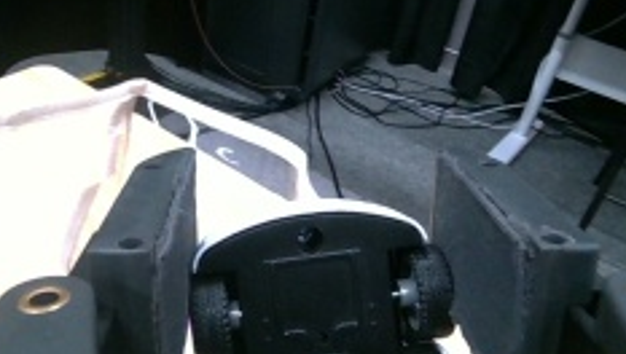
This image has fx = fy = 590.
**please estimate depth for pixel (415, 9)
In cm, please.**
208.8 cm.

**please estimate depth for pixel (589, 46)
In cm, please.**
169.2 cm.

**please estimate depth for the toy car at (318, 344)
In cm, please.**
9.2 cm.

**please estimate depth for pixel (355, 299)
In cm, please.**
9.2 cm.

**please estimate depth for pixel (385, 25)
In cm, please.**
212.3 cm.

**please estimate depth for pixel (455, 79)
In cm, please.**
208.7 cm.

